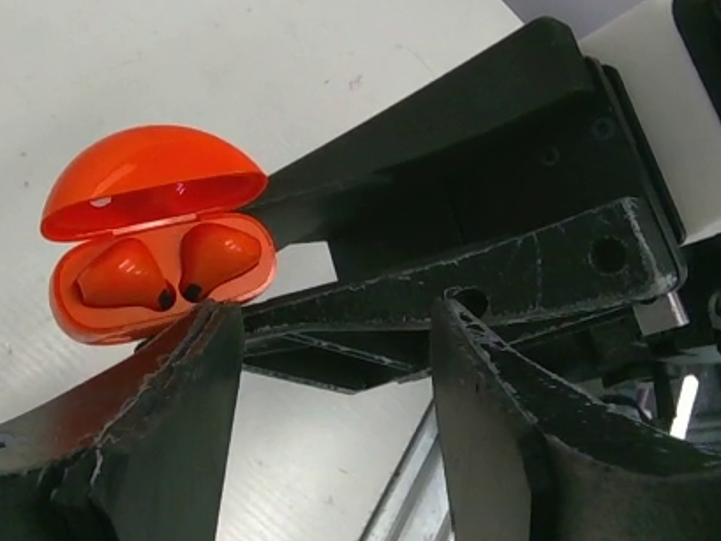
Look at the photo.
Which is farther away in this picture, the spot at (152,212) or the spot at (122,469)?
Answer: The spot at (152,212).
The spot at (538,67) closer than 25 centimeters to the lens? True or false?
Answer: True.
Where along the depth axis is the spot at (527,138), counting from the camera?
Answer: 17.7 centimeters.
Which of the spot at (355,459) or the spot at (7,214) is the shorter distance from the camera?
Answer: The spot at (7,214).
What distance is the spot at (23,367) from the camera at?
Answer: 32.3 centimeters.
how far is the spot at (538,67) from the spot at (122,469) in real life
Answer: 13.2 centimeters.
